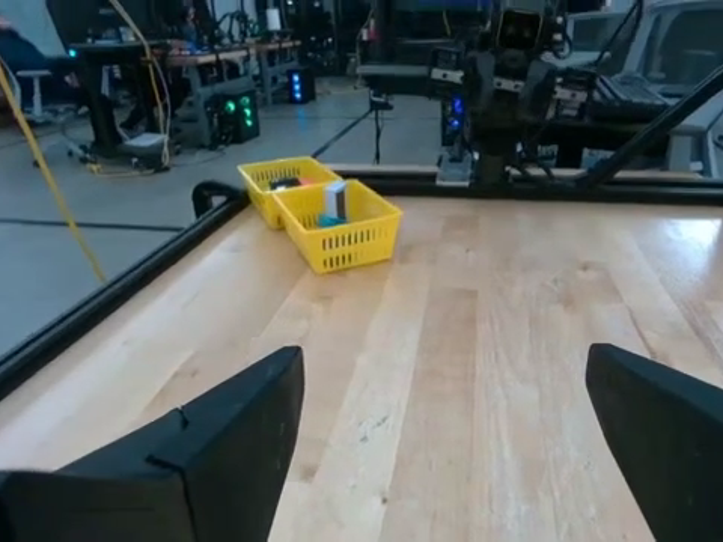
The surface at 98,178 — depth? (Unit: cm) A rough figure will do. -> 419 centimeters
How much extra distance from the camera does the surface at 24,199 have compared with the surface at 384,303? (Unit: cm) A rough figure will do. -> 329 centimeters
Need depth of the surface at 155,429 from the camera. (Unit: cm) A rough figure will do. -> 7 centimeters
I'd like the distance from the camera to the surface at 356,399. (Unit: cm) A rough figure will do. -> 36 centimeters
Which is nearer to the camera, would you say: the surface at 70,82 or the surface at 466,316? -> The surface at 466,316
